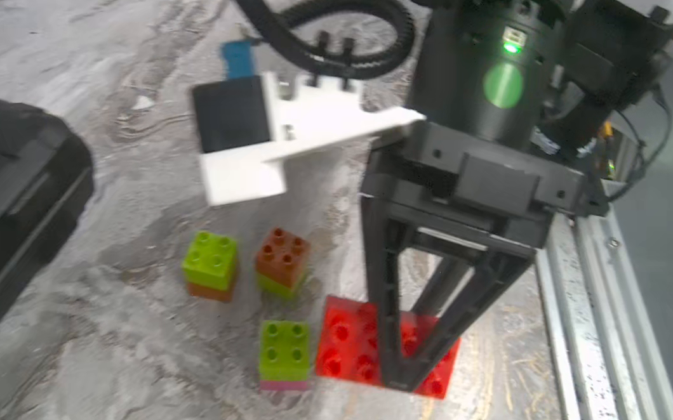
Camera distance of the point at x=12, y=319? Measure in cm.

29.4cm

What's the distance from my viewpoint to the point at x=49, y=126? Measure in cm.

30.4cm

The point at x=159, y=185: less than 70cm from camera? Write 1 for yes and 0 for no.

1

depth of the point at x=644, y=337 relative to the point at x=301, y=405, how much more
Measure in cm.

6.0cm

Calculate the distance from the point at x=644, y=337 to the point at x=49, y=126. Measure in cm.

47.9cm

camera to the point at x=319, y=207 longer than camera to the point at x=207, y=21? Write 1 for yes and 0 for no.

0

